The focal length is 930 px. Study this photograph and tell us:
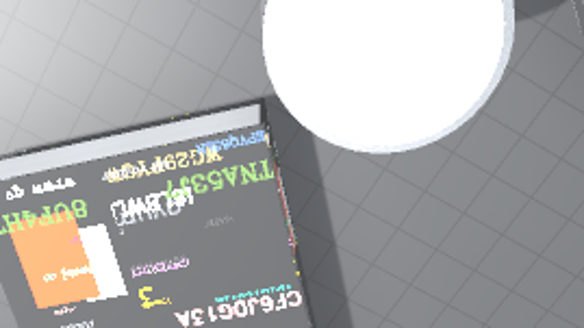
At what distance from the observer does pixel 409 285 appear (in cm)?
43.1

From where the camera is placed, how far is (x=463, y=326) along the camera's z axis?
44.0 centimetres

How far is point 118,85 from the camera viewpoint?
0.391 meters

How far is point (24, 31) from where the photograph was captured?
382 mm

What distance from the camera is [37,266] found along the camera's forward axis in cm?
38.3
